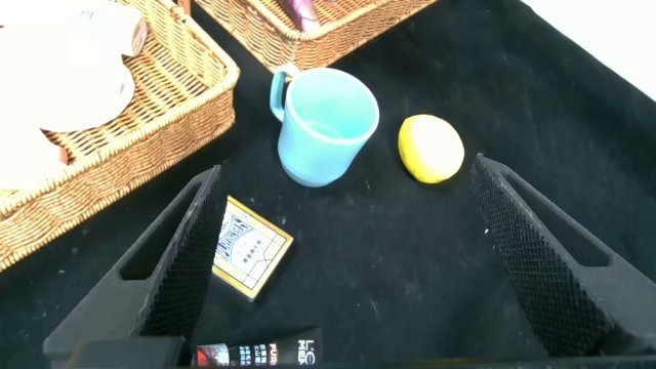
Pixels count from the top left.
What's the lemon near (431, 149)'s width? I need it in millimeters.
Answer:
66mm.
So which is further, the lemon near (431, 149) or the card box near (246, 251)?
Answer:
The lemon.
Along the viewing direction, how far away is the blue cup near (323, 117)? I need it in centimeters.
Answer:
33.2cm.
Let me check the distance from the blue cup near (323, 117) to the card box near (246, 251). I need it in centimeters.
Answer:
15.0cm.
